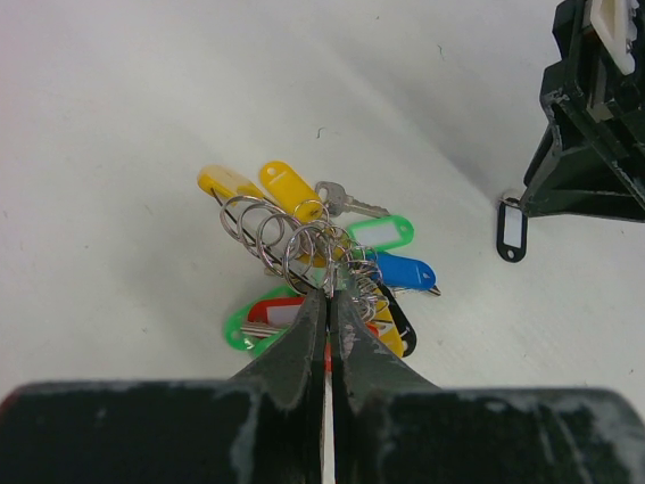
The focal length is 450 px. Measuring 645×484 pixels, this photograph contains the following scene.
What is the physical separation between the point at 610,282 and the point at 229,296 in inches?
10.46

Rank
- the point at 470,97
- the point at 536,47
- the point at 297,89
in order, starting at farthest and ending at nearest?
the point at 536,47, the point at 470,97, the point at 297,89

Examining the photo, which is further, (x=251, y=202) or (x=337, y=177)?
(x=337, y=177)

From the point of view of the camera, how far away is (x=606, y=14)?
0.532ft

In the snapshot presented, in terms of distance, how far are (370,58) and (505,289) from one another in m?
0.195

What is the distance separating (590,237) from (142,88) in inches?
13.00

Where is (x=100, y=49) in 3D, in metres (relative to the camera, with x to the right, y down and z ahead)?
(-0.144, -0.125, 0.289)

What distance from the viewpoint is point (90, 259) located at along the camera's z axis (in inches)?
9.61

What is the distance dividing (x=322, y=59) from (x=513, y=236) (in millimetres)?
187

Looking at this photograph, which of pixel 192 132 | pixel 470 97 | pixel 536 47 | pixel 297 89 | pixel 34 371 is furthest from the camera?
pixel 536 47

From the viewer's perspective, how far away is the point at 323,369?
0.086 meters

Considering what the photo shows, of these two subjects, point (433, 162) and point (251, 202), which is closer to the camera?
point (251, 202)

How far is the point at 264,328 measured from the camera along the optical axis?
0.237m

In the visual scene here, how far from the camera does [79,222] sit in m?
0.249

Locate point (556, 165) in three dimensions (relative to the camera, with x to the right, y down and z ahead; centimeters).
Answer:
(12.4, -4.1, 23.1)

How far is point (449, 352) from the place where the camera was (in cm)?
26.7

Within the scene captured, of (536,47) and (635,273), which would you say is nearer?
(635,273)

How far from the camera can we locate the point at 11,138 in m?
0.258

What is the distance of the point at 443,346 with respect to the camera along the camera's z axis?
268 mm

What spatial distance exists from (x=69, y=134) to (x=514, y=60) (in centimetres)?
34.0

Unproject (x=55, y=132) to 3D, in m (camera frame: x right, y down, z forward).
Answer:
(-0.158, -0.065, 0.265)

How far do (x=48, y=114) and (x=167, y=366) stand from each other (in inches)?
6.58

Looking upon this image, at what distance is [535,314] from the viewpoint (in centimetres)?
28.8
